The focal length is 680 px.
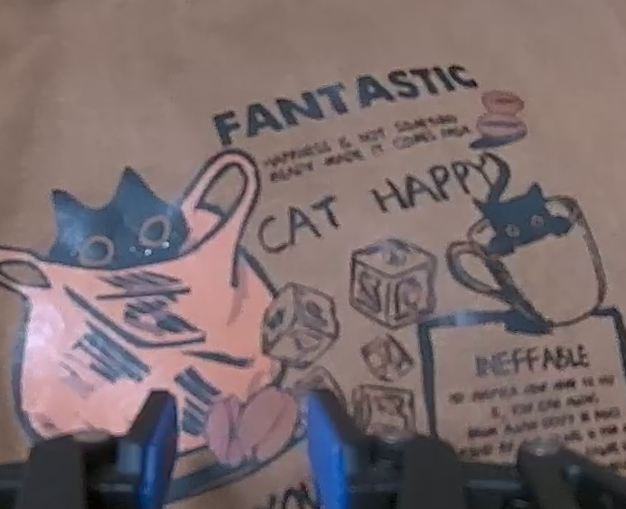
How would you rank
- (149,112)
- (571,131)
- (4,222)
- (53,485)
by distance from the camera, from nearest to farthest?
(53,485)
(4,222)
(149,112)
(571,131)

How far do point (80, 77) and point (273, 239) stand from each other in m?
0.102

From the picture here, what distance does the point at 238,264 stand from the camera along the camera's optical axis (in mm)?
211

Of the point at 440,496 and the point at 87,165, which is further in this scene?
the point at 87,165

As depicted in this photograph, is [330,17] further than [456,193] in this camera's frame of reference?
Yes

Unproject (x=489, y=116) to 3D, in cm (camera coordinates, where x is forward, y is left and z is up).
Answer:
(26.5, -7.4, 5.6)

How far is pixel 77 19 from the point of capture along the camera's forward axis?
257mm

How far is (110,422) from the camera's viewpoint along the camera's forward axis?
0.176 meters

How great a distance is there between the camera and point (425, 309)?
213 mm

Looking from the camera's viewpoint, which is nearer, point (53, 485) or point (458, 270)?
point (53, 485)

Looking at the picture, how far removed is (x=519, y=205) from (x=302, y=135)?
0.086 m

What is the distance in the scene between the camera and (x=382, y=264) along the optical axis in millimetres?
220

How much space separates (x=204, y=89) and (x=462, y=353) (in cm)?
13.6

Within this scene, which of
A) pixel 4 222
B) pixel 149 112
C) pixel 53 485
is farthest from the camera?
pixel 149 112

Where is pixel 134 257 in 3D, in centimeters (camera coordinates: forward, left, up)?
(20.6, 5.7, -0.1)

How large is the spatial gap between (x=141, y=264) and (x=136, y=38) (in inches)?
4.20

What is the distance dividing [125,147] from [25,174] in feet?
0.121

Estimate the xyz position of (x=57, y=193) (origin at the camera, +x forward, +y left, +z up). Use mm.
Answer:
(212, 86, 20)

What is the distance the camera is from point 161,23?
0.864 ft

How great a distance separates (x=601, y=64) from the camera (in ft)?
0.979

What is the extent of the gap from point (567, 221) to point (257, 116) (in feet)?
0.408

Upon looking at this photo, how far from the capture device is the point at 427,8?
11.73 inches

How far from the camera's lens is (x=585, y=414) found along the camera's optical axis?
0.201m
